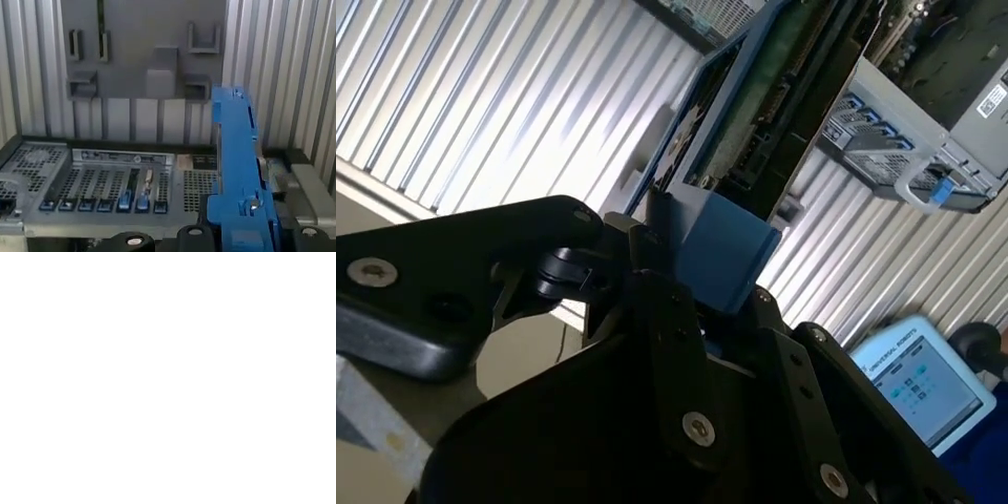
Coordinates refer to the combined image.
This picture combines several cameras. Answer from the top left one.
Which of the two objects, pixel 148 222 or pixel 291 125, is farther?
pixel 291 125

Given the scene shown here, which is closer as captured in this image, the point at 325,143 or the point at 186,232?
the point at 186,232

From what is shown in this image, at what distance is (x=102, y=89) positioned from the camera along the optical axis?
0.505m

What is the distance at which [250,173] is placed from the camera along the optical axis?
16.7 centimetres

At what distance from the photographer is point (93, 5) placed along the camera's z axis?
1.500 ft

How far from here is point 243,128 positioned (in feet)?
0.676

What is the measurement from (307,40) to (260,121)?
133 millimetres

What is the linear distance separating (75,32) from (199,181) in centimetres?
24.2

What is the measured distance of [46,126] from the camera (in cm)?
53.5

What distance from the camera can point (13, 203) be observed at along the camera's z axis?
419mm

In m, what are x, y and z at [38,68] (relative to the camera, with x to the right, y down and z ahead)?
(-0.169, -0.078, 0.500)

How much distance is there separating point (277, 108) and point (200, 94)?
0.119 metres

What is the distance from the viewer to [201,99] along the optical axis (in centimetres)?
47.5

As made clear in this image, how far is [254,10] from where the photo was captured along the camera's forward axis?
18.18 inches

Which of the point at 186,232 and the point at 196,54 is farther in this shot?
the point at 196,54

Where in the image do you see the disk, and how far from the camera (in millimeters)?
(237, 158), 179 millimeters

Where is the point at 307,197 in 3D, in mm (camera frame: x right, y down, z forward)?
(167, 87, 429)

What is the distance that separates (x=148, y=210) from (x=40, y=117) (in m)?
0.218
